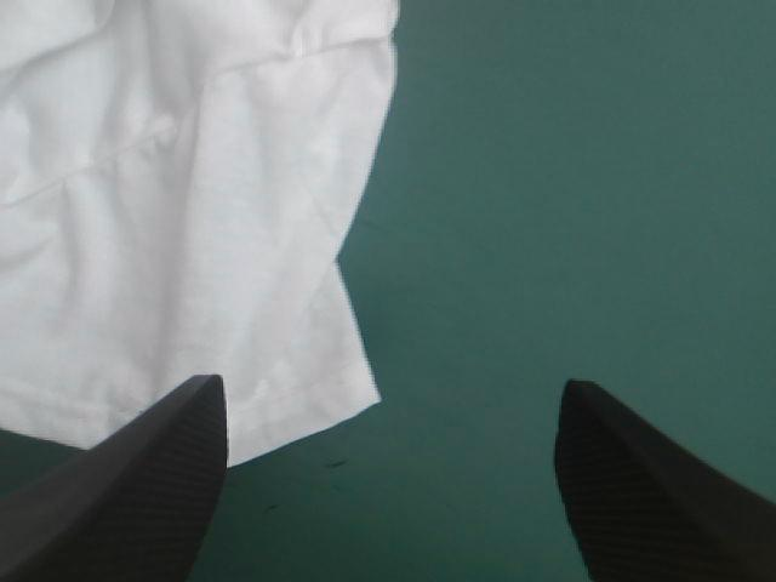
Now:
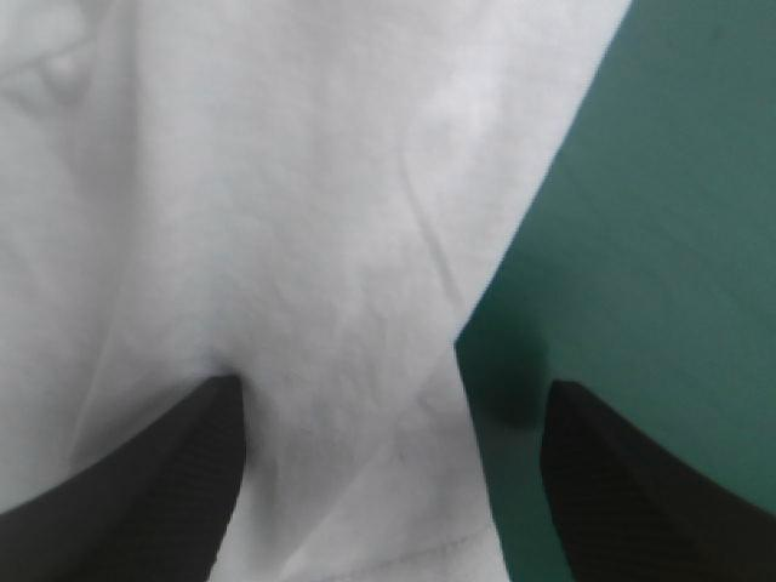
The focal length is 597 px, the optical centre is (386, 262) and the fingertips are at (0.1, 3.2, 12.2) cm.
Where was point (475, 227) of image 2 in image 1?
[340, 200]
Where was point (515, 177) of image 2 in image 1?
[355, 179]
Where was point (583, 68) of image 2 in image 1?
[372, 134]
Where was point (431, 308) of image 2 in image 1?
[322, 237]
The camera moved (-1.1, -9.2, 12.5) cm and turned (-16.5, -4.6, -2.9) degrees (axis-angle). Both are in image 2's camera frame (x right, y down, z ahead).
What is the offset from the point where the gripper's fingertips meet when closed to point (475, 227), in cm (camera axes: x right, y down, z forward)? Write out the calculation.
In image 1: (340, 200)
Lens distortion: small
With the camera's turn undone = (340, 200) rotated by (16.5, 4.6, 2.9) degrees = (395, 15)
Disparity in y = 15 - 227 = -212 px
Pixels from centre = 15 - 262 = -247 px
Depth = (focal length × move down - pixels from centre × move ahead) / disparity = (597 × (-9.2) - (-247) × 12.5) / (-212) = (-5492.4 - (-3087.5)) / (-212) = -2404.9 / (-212) = 11.3 cm
Right of the camera = (x - centre x) × depth / focal length = (475 - 386) × 11.3 / 597 = 1.7 cm
Down from the camera = (y - centre y) × depth / focal length = (227 - 262) × 11.3 / 597 = -0.7 cm
Offset = (right, down, depth) - fingertips = (1.7, -0.7, 11.3) - (0.1, 3.2, 12.2) = (1.6, -3.9, -0.9) cm
Between the fingers? no
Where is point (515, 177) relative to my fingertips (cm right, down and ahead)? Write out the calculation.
In image 1: (355, 179)
Lens distortion: small
With the camera's turn undone = (355, 179) rotated by (16.5, 4.6, 2.9) degrees = (412, -9)
Disparity in y = -9 - 177 = -186 px
Pixels from centre = -9 - 262 = -271 px
Depth = (focal length × move down - pixels from centre × move ahead) / disparity = (597 × (-9.2) - (-271) × 12.5) / (-186) = (-5492.4 - (-3387.5)) / (-186) = -2104.9 / (-186) = 11.3 cm
Right of the camera = (x - centre x) × depth / focal length = (515 - 386) × 11.3 / 597 = 2.4 cm
Down from the camera = (y - centre y) × depth / focal length = (177 - 262) × 11.3 / 597 = -1.6 cm
Offset = (right, down, depth) - fingertips = (2.4, -1.6, 11.3) - (0.1, 3.2, 12.2) = (2.3, -4.8, -0.9) cm
Between the fingers? no
